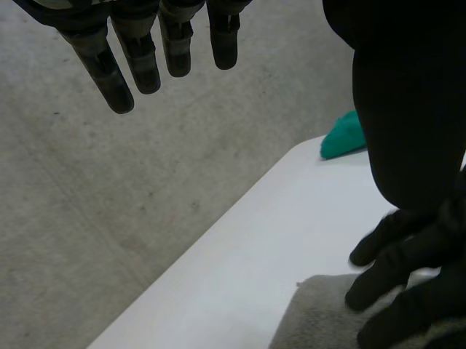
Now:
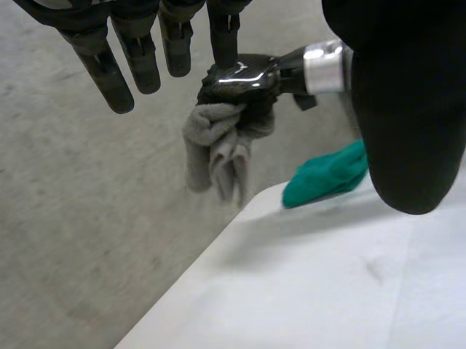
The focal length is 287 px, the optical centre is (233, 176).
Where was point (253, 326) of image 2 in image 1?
[292, 259]
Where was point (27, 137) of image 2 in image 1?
[77, 81]
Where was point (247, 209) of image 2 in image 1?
[283, 160]
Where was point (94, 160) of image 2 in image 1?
[138, 106]
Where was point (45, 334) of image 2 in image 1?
[102, 259]
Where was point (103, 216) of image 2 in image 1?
[147, 160]
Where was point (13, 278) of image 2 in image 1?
[73, 210]
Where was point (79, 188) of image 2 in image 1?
[125, 133]
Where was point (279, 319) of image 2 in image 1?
[317, 254]
